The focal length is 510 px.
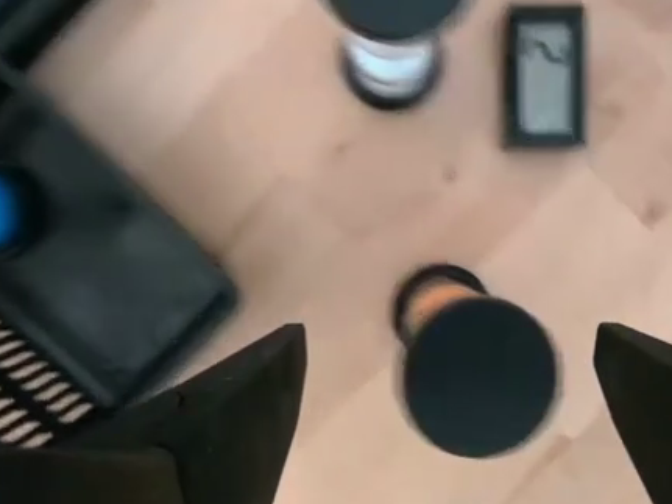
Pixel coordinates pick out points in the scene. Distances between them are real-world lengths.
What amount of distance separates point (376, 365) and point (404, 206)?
0.249ft

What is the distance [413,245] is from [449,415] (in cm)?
10.8

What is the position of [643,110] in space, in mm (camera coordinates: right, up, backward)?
(143, 66, -218)

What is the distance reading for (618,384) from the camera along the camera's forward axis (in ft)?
0.30

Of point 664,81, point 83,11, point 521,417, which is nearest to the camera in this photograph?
point 521,417

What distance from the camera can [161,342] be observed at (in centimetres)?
24.7

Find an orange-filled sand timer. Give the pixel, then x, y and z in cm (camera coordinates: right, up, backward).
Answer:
(476,362), at (3.8, -3.0, -13.4)

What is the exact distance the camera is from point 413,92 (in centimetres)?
22.0

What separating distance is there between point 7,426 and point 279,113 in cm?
17.1

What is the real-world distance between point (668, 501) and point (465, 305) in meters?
0.07

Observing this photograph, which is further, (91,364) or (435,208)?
(91,364)

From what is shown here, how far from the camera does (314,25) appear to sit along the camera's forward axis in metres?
0.23

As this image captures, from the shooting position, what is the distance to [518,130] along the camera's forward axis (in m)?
0.22

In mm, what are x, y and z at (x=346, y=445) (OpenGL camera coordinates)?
(6, -92, -242)

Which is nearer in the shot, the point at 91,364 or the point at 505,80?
the point at 505,80

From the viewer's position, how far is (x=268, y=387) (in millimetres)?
86

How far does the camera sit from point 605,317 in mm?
226

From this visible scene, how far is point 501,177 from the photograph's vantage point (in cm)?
22.6

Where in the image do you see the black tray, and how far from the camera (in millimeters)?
(84, 303), 249 millimeters
